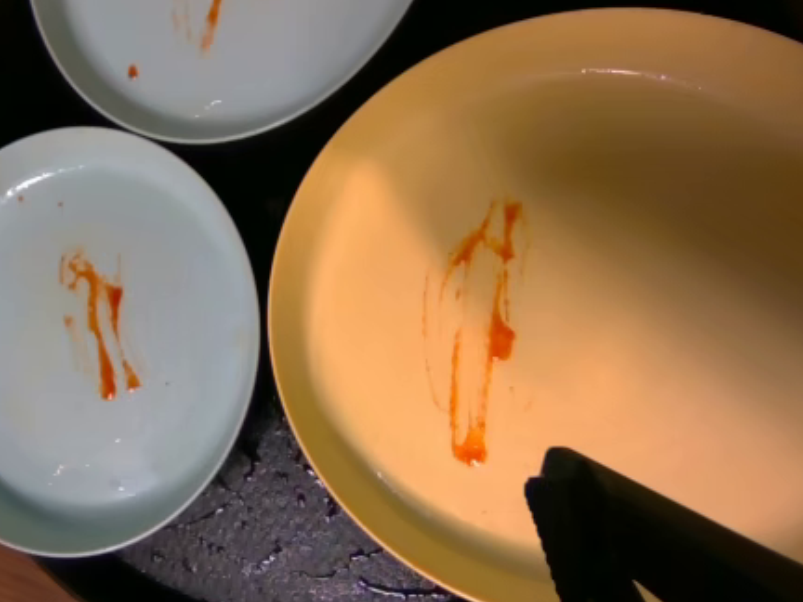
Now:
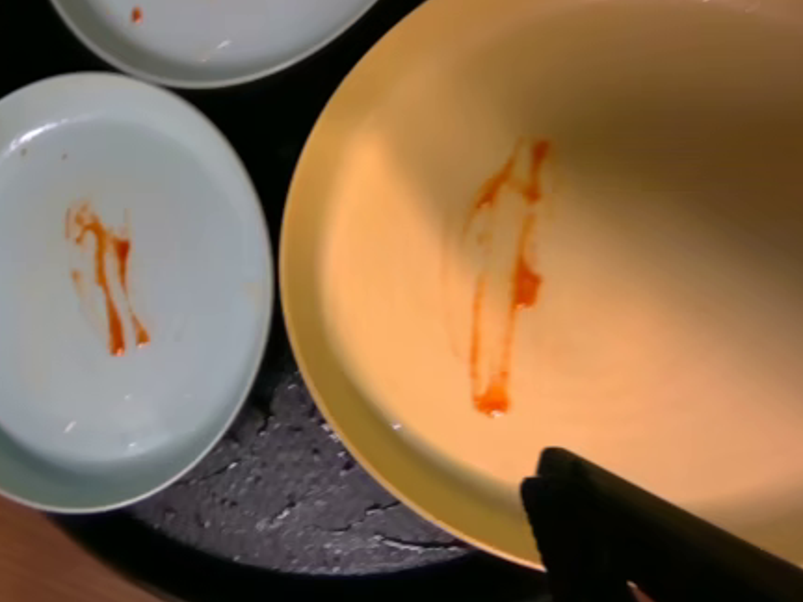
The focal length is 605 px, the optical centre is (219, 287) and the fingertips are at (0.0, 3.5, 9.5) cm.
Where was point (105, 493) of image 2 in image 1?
[92, 537]
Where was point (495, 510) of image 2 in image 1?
[472, 557]
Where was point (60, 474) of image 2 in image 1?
[49, 518]
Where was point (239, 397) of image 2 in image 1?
[227, 443]
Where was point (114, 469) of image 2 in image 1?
[103, 513]
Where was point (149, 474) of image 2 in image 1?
[138, 519]
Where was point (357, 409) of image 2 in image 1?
[342, 457]
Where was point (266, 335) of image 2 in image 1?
[253, 382]
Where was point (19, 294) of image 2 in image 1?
[12, 337]
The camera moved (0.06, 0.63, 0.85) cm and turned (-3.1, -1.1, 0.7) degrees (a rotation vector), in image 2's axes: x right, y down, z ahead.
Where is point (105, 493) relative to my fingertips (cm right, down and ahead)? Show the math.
Match in image 1: (92, 537)
Lens distortion: small
Corrected for the turn = (92, 537) rotated by (3.1, 1.1, -0.7) degrees = (109, 500)
Shift in y = 500 − 493 = 7 px, too small to triangulate
Estimated depth ≈ 25.0 cm
Right of the camera = (x − centre x) × depth ÷ focal length = (105 − 219) × 25.0 ÷ 605 = -4.7 cm
Down from the camera = (y − centre y) × depth ÷ focal length = (493 − 287) × 25.0 ÷ 605 = 8.5 cm
Offset = (right, down, depth) − fingertips = (-4.7, 8.5, 25.0) − (0.0, 3.5, 9.5) = (-4.7, 5.0, 15.5) cm
Between the fingers? no
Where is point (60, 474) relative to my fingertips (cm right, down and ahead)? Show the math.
Match in image 1: (49, 518)
Lens distortion: small
Corrected for the turn = (49, 518) rotated by (3.1, 1.1, -0.7) degrees = (67, 482)
Shift in y = 482 − 474 = 8 px, too small to triangulate
Estimated depth ≈ 26.8 cm
Right of the camera = (x − centre x) × depth ÷ focal length = (60 − 219) × 26.8 ÷ 605 = -7.0 cm
Down from the camera = (y − centre y) × depth ÷ focal length = (474 − 287) × 26.8 ÷ 605 = 8.3 cm
Offset = (right, down, depth) − fingertips = (-7.0, 8.3, 26.8) − (0.0, 3.5, 9.5) = (-7.0, 4.8, 17.3) cm
Between the fingers? no
